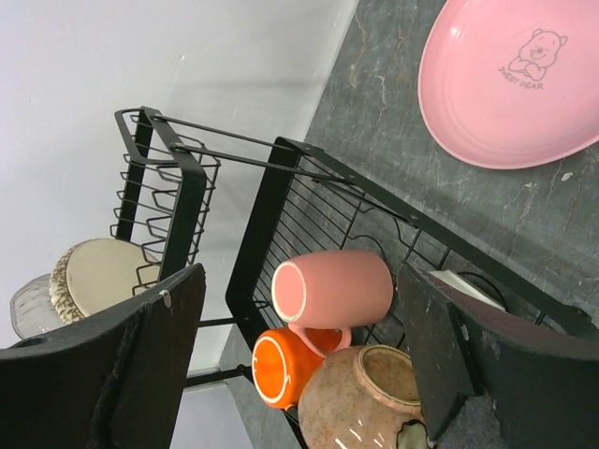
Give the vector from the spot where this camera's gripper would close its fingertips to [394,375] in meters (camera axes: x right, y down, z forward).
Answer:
(0.076, 0.105, 0.152)

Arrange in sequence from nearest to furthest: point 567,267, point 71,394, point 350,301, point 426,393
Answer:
point 71,394
point 426,393
point 567,267
point 350,301

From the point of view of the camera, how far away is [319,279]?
0.334 m

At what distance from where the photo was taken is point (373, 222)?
440 millimetres

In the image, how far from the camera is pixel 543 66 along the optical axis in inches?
11.63

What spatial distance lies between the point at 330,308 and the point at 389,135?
218mm

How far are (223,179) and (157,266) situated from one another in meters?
0.223

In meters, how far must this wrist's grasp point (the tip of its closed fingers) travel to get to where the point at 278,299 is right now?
0.218

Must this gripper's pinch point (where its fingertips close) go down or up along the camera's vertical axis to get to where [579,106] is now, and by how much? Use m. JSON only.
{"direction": "up", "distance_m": 0.108}

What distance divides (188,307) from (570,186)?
0.293 m

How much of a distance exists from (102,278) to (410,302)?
0.312 meters

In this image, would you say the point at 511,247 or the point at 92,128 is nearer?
the point at 511,247

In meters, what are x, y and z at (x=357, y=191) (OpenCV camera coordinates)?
(0.063, -0.041, 0.434)

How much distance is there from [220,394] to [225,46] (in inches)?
26.45

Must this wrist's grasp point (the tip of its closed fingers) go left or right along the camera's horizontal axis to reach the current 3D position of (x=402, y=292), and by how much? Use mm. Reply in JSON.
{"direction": "right", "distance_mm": 39}

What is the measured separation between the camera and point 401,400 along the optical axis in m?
0.274

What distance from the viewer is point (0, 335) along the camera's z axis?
0.538 metres

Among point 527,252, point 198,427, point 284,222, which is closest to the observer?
point 527,252

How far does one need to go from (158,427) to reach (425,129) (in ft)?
1.214

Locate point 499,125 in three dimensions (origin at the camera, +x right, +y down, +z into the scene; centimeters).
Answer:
(17.0, -8.8, 31.9)

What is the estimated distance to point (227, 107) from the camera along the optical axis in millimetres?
521

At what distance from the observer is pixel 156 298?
0.341ft

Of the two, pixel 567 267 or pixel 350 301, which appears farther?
pixel 350 301

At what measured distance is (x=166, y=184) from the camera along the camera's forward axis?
21.25 inches

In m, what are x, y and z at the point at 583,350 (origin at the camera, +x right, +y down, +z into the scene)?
(0.047, 0.021, 0.061)

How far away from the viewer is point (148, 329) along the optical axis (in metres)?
0.096
